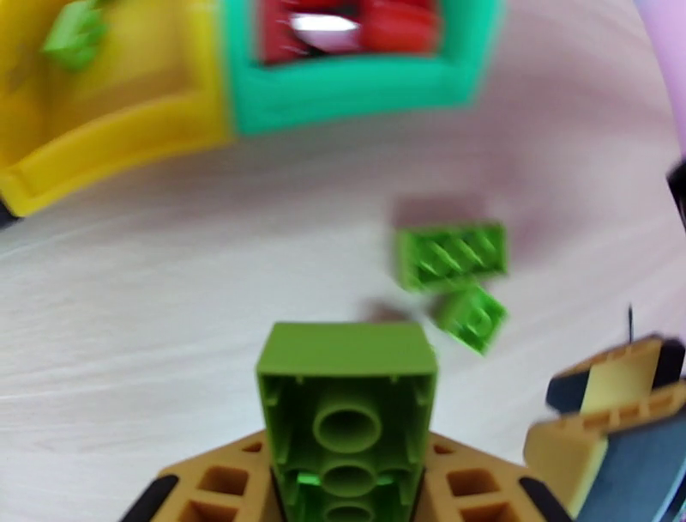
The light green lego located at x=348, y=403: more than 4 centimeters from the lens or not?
yes
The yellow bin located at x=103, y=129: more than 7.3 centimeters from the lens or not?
yes
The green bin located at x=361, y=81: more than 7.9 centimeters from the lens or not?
yes
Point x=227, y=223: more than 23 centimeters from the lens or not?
no
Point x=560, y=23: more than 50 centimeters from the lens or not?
no
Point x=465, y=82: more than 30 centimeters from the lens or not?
no
